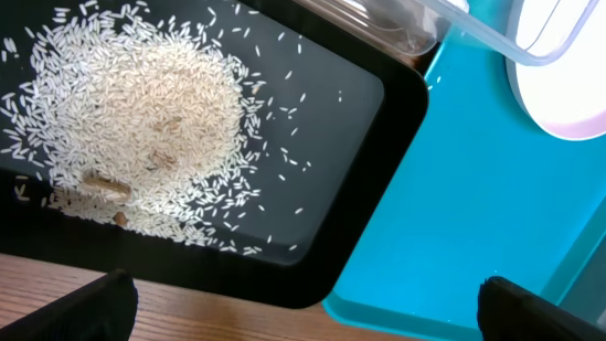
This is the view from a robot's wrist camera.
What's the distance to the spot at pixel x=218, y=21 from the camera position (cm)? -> Around 21.8 cm.
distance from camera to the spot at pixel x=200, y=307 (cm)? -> Around 29.2 cm.
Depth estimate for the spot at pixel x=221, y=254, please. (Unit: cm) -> Around 27.4 cm.
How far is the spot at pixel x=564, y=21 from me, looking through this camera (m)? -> Around 0.281 m.
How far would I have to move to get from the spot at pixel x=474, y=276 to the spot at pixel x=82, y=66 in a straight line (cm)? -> Around 38.3 cm.
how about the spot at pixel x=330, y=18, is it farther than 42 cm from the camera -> No.
